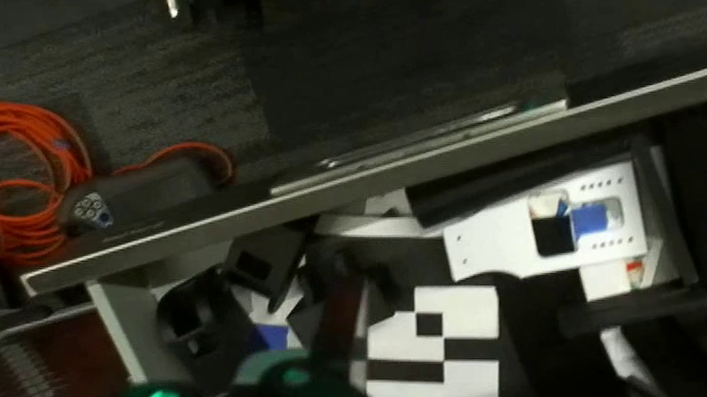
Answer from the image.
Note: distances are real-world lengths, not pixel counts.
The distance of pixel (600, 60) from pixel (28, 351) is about 955 millimeters.
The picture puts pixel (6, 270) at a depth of 1392 millimeters.
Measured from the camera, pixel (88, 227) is 1314 millimeters away.
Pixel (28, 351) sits 1120 millimeters from the camera.
